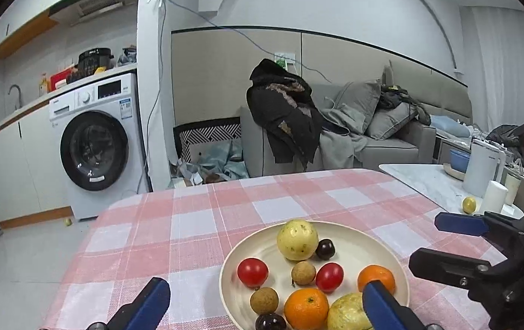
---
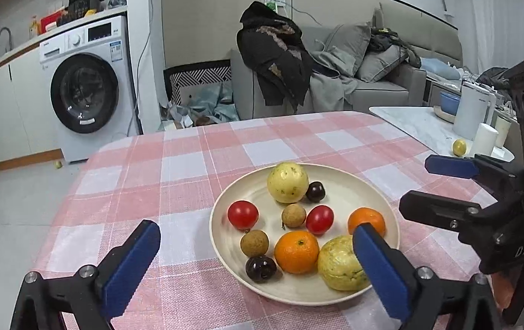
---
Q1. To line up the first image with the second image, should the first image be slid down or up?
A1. up

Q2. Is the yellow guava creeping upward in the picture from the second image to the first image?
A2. no

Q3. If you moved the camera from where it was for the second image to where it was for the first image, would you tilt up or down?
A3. up

